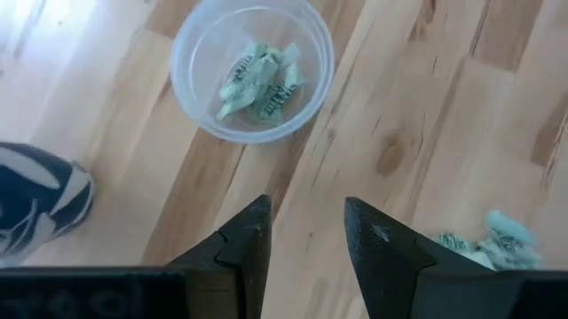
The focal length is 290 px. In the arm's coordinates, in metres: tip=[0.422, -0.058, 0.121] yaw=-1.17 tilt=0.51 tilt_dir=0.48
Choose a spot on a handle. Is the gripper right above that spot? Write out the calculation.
Handle: at (36, 204)
Spot straight below the gripper: (307, 210)
Gap right in the image ≈ -0.171 m
Gap up in the image ≈ 0.005 m
Image right, in the arm's axes = (cos(yaw), sin(yaw)) = (cos(-1.17), sin(-1.17)) = (0.390, -0.921)
Image up, in the arm's axes = (-sin(yaw), cos(yaw)) = (0.921, 0.390)
Move = gap right · image right + gap up · image up = -0.171 · (0.390, -0.921) + 0.005 · (0.921, 0.390) = (-0.062, 0.159) m
New position = tip + move = (0.422, -0.058) + (-0.062, 0.159) = (0.360, 0.101) m
Length of the move = √((-0.062)² + 0.159²) = 0.171 m
Lined up (within 0.02 m)? 0.171 ≥ 0.02, so no
